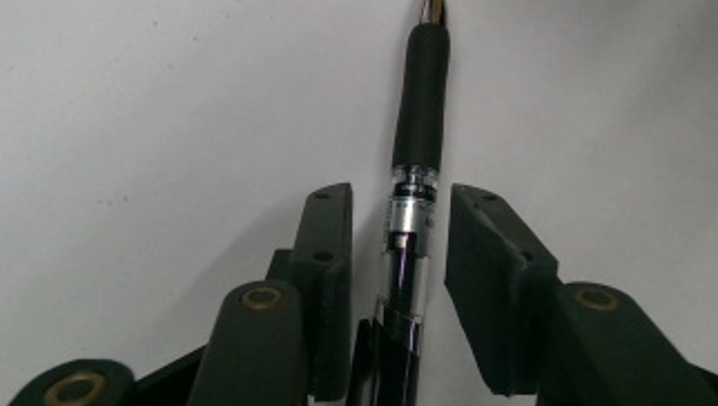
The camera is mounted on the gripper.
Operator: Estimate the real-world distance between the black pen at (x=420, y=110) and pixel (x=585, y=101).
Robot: 2.3 inches
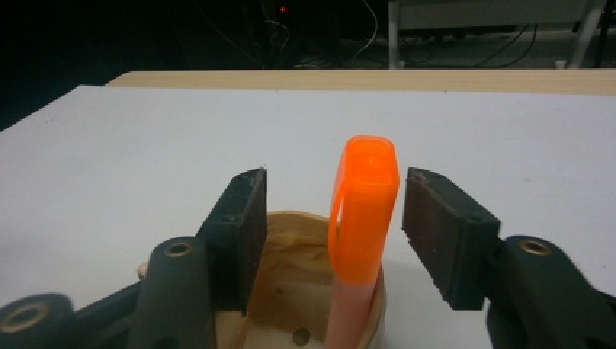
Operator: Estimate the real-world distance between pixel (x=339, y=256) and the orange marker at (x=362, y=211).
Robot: 0.6 inches
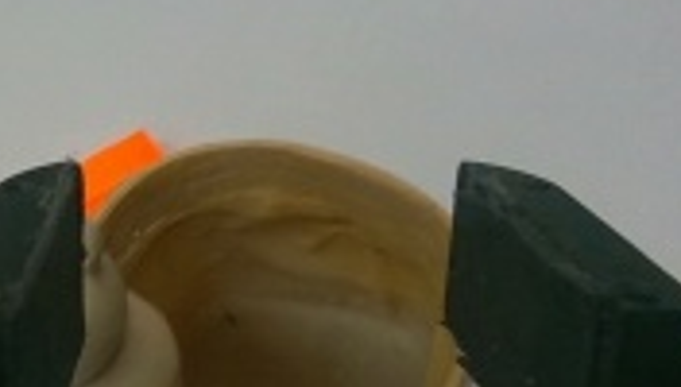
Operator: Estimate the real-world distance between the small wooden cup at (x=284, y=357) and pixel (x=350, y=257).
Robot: 1.8 inches
